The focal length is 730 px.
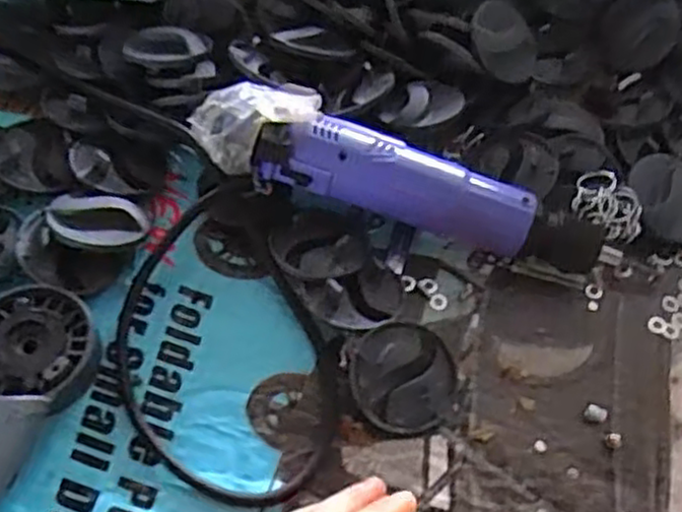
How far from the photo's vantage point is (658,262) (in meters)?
0.445

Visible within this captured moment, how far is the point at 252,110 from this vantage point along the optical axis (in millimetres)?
401

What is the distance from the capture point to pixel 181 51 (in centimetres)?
46.7

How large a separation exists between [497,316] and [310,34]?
0.223 meters

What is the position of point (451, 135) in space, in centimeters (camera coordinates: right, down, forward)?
(7.5, -8.2, 49.6)

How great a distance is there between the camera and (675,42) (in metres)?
0.505

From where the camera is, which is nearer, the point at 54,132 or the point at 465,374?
the point at 465,374

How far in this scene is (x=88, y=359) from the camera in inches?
15.04

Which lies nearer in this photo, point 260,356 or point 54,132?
point 260,356

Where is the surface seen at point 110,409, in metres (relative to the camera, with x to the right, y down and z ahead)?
(-0.121, 0.080, 0.382)

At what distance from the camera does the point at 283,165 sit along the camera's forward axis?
1.351 feet

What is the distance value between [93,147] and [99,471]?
0.633 feet

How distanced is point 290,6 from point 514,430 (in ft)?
1.060

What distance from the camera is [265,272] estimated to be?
1.399 feet

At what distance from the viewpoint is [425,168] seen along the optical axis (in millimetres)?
415

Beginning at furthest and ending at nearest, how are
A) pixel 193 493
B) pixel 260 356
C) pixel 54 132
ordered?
pixel 54 132
pixel 260 356
pixel 193 493

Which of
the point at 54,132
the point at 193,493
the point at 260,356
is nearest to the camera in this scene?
the point at 193,493

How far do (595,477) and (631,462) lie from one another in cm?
2.2

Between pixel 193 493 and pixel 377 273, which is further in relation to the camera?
pixel 377 273

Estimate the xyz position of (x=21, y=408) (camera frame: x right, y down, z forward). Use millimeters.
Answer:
(-153, 73, 350)

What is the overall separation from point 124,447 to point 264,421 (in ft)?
0.237

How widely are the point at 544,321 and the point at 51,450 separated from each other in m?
0.276

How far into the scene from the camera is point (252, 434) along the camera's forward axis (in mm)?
377
